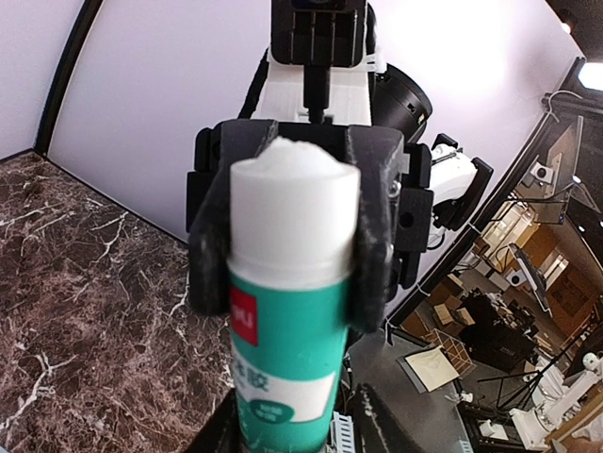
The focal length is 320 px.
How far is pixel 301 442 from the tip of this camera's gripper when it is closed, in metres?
0.032

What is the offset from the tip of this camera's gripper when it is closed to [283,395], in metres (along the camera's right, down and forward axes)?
(-0.004, -0.023, -0.038)

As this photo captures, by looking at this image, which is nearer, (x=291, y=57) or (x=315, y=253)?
(x=315, y=253)

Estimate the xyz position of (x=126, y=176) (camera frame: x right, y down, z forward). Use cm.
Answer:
(-38.2, -11.6, 66.8)

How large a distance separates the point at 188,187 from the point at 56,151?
77.2 cm

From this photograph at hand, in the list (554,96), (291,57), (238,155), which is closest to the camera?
(238,155)

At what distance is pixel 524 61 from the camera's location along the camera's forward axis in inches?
20.86

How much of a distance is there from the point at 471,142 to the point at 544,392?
3932 mm

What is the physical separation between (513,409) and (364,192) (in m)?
1.103

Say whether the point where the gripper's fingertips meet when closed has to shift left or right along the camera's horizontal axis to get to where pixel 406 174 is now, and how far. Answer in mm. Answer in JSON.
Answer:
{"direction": "right", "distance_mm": 45}

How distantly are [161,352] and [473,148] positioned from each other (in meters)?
0.712

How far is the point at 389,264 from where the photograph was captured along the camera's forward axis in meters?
0.047

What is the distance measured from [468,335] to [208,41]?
352.2 cm

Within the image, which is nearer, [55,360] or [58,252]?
[55,360]

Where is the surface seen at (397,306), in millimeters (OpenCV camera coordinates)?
(269, 204, 797)

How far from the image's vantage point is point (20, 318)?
0.301 m

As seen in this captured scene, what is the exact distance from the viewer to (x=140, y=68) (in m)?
0.571

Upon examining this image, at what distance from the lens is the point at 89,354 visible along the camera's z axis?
0.337 meters

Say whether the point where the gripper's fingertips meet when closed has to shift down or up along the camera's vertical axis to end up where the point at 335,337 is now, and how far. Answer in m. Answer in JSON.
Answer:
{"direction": "up", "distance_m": 0.036}

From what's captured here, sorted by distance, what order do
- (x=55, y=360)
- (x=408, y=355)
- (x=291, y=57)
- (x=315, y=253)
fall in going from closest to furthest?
1. (x=315, y=253)
2. (x=291, y=57)
3. (x=55, y=360)
4. (x=408, y=355)

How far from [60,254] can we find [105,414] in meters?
0.272

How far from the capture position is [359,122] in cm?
13.4

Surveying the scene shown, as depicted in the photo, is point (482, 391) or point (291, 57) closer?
point (291, 57)

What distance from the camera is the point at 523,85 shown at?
21.75 inches

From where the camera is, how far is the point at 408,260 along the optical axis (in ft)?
0.439

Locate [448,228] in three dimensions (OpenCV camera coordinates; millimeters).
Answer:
(226, 2, 434)

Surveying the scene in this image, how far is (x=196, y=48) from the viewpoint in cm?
55.7
